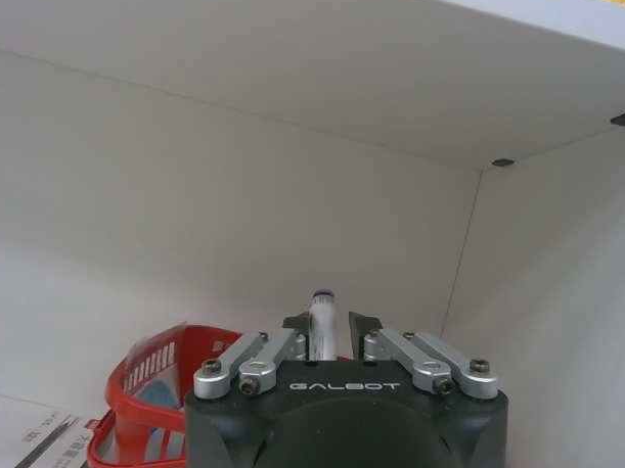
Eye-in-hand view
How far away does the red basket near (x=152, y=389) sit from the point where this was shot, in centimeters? 30.6 cm
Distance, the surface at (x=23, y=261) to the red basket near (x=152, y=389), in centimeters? 20.1 cm
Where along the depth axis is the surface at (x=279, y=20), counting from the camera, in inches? 8.0 in
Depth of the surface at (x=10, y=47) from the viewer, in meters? 0.366 m
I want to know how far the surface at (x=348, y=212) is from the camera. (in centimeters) 39.3 cm
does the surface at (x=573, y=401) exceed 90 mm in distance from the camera yep
